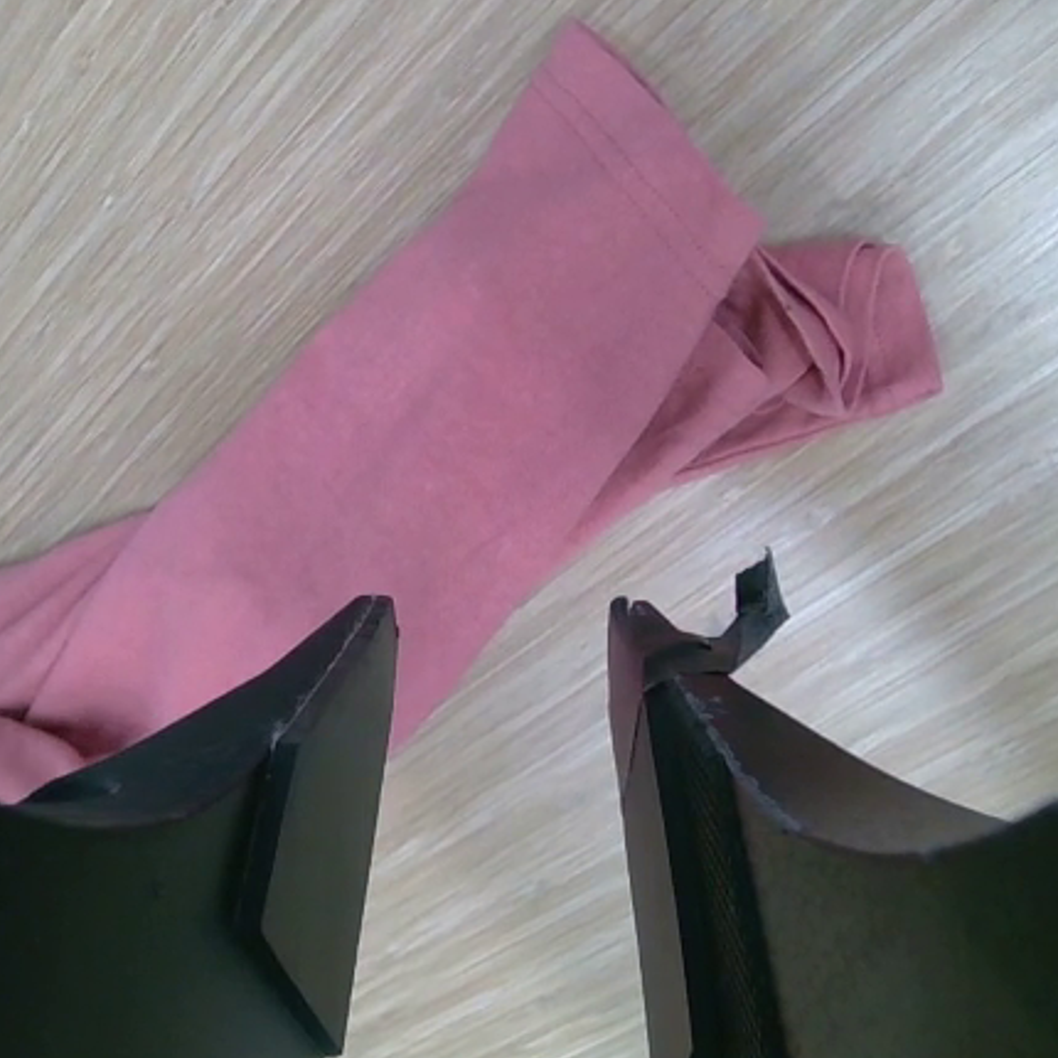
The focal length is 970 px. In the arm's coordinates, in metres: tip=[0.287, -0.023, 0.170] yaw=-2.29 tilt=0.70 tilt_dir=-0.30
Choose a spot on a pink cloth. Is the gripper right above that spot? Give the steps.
Pink cloth: pixel (586, 340)
Spot straight below the gripper: (655, 462)
Gap right in the picture ≈ -0.018 m
Gap up in the picture ≈ 0.034 m
Picture right, in the arm's axes = (cos(yaw), sin(yaw)) = (cos(-2.29), sin(-2.29)) = (-0.659, -0.752)
Picture up, in the arm's axes = (-sin(yaw), cos(yaw)) = (0.752, -0.659)
Move = gap right × picture right + gap up × picture up = -0.018 × (-0.659, -0.752) + 0.034 × (0.752, -0.659) = (0.037, -0.009) m
Goal = tip + move = (0.287, -0.023) + (0.037, -0.009) = (0.324, -0.032) m
Length of the move = √(0.037² + (-0.009)²) = 0.038 m
Lined up (within 0.02 m)? 0.038 ≥ 0.02, so no
